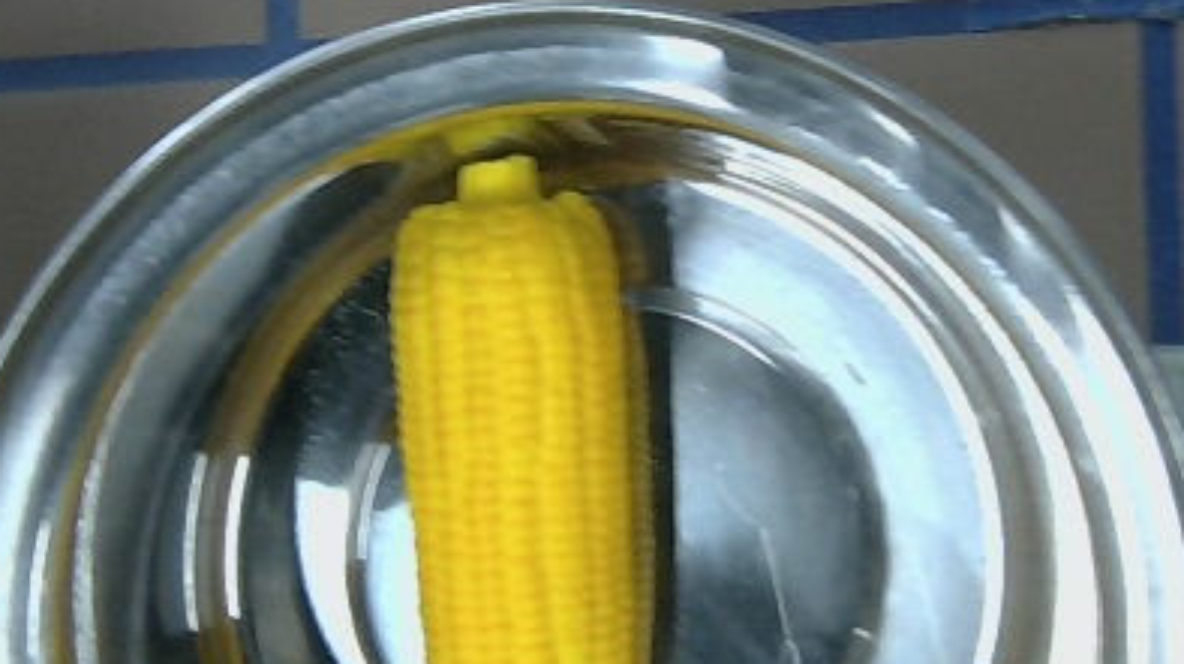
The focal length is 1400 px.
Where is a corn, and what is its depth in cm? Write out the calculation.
Position in the image: (515, 341)
Endpoints: (419, 558), (647, 540)
Apparent size = √((647 - 419)² + (558 - 540)²) = 229 px
Actual size ≈ 5.0 cm
Distance from the camera = focal length × actual size / apparent size = 1400 × 5.0 / 229 = 30.6 cm
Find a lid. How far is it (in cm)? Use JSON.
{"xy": [942, 608], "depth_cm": 32.6}
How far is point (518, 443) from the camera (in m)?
0.29
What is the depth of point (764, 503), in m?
0.35
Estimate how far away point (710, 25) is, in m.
0.27
